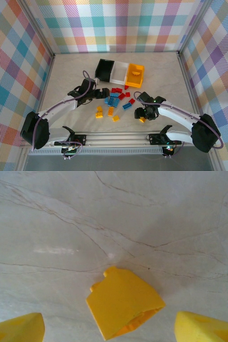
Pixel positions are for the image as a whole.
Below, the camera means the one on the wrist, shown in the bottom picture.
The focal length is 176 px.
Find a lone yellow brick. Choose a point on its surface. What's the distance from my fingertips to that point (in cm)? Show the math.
Where the fingertips would meet: pixel (108, 321), depth ≈ 9.3 cm
Lone yellow brick: pixel (123, 301), depth ≈ 9.7 cm
Ahead = object depth - fingertip depth = 9.7 - 9.3 = 0.4 cm
Right of the fingertips ≈ 0.8 cm
Down from the fingertips ≈ -0.9 cm
Total distance = √(ahead² + right² + down²) = √(0.4² + 0.8² + (-0.9)²) = 1.3 cm
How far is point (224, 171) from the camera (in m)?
0.084
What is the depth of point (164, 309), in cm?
12.2
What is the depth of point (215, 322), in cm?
7.5
